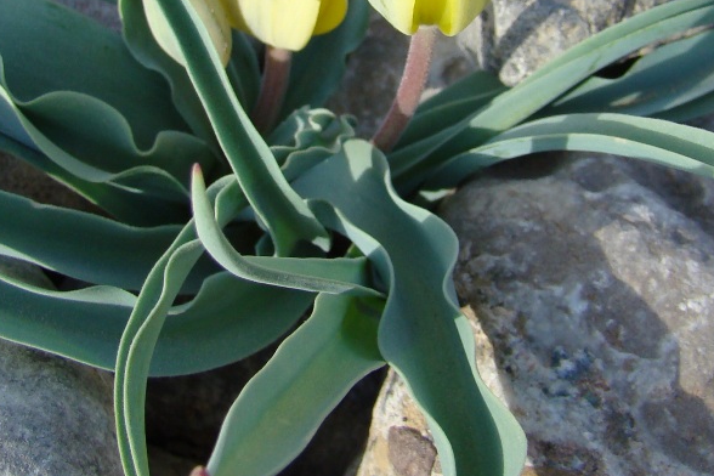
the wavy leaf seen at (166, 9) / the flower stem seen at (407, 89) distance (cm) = 4.9
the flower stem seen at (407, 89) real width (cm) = 0.4
